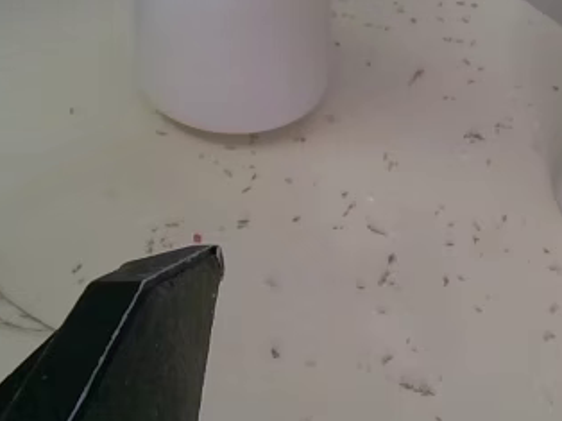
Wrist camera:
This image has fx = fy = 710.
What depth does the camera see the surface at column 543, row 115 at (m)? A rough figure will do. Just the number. 0.33
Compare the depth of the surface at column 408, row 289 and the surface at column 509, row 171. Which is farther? surface at column 509, row 171
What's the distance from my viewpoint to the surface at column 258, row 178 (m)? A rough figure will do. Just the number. 0.28
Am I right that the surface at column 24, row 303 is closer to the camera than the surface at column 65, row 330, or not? no
